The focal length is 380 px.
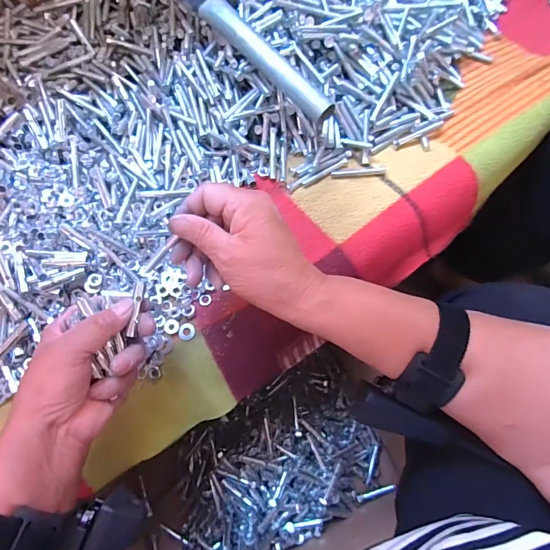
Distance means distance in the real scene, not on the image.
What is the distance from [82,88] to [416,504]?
55.8 cm

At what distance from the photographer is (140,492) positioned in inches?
20.79

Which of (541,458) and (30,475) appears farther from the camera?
(541,458)

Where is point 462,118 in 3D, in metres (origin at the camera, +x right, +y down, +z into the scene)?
(0.215, -0.183, 0.473)

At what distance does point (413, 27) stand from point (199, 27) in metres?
0.25

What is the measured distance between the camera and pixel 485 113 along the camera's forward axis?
475mm

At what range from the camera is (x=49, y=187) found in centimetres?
37.6

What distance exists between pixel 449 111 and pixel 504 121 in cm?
6.1

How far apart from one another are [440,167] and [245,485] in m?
0.45

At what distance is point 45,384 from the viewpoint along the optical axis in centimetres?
24.5

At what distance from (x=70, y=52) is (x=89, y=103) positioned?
68mm

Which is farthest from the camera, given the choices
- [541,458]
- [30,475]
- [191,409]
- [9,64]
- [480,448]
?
[9,64]

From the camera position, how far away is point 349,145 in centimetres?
44.6

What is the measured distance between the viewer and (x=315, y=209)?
42.3 cm

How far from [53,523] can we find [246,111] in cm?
40.6

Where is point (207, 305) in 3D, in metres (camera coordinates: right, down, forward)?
(-0.070, 0.031, 0.380)

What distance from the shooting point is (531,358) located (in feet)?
0.87

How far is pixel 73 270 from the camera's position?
1.217 feet

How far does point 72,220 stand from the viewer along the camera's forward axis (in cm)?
37.6

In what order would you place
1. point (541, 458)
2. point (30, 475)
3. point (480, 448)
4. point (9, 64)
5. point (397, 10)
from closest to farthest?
point (30, 475)
point (541, 458)
point (480, 448)
point (9, 64)
point (397, 10)

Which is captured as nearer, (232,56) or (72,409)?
(72,409)

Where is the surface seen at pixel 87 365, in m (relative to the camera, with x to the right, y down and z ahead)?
(-0.137, 0.066, 0.263)

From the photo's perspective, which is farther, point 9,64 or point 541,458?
point 9,64
